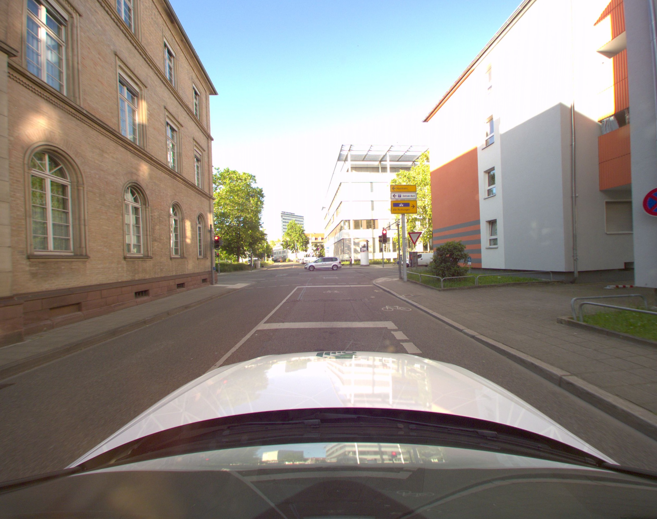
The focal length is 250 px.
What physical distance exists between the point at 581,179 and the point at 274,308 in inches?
506

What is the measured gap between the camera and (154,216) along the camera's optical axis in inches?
414

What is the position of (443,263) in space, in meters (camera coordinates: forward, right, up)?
(11.38, 5.11, -0.24)

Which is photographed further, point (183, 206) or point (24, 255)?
point (183, 206)

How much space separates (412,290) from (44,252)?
11596 mm

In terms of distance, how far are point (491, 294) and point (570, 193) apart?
222 inches

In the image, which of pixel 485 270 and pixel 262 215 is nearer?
pixel 485 270

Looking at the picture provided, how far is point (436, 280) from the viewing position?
36.0 ft

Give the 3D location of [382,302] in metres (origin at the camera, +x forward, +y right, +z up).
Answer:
(8.56, 1.73, -1.52)

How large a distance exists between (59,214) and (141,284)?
3.39 m

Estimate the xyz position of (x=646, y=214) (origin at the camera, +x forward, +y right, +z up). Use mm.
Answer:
(5123, 6543, 892)

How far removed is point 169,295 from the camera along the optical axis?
36.6ft

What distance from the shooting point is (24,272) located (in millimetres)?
5553

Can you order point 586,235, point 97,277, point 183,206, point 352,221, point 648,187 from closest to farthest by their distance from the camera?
1. point 648,187
2. point 97,277
3. point 586,235
4. point 183,206
5. point 352,221

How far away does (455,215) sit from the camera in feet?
54.5

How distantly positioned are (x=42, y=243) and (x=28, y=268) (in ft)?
3.25

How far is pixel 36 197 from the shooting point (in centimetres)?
596

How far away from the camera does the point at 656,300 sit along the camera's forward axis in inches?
202

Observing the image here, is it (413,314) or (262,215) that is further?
(262,215)

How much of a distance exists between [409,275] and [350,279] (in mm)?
4342

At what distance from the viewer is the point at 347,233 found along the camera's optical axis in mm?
49569

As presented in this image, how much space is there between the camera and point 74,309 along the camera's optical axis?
675cm

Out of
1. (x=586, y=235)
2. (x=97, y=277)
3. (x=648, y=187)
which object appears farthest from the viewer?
(x=586, y=235)
